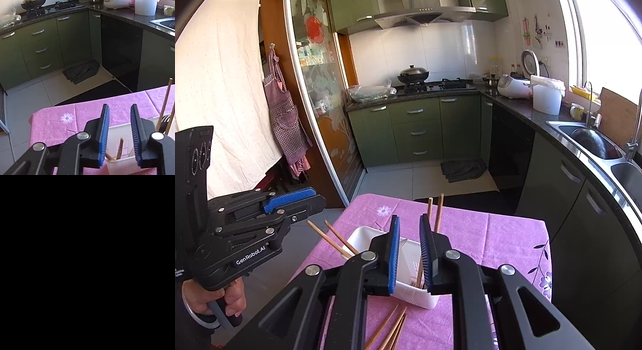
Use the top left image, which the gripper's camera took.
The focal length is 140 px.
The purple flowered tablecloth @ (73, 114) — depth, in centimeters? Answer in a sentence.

Relative to the camera, the purple flowered tablecloth @ (73, 114) sits at a depth of 46.8 centimeters.

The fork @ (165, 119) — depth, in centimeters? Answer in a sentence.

Relative to the camera, the fork @ (165, 119) sits at a depth of 23.4 centimeters.

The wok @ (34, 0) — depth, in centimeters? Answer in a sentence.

Relative to the camera, the wok @ (34, 0) sits at a depth of 131.6 centimeters.

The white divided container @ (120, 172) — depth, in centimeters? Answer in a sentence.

Relative to the camera, the white divided container @ (120, 172) sits at a depth of 25.4 centimeters.

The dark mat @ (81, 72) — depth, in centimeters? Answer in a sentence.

Relative to the camera, the dark mat @ (81, 72) sits at a depth of 185.2 centimeters.

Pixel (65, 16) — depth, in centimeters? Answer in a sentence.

Relative to the camera, pixel (65, 16) sits at a depth of 145.6 centimeters.

